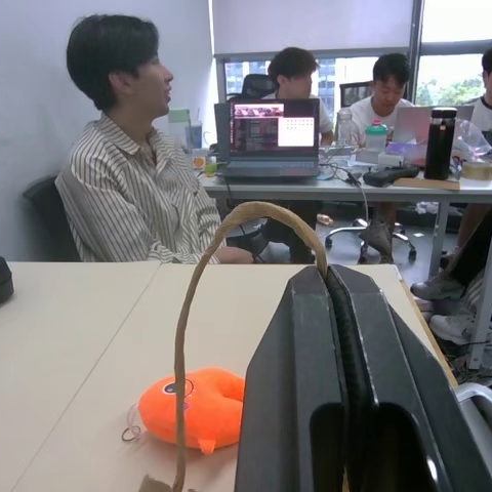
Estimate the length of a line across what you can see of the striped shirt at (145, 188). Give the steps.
True size ≈ 35.9 cm
Endpoints: (57, 187), (204, 190)
Size in pixels = √((204 - 57)² + (190 - 187)²) = 147 px
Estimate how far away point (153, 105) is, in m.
0.913
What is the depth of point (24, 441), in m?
0.388
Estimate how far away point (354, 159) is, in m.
1.386
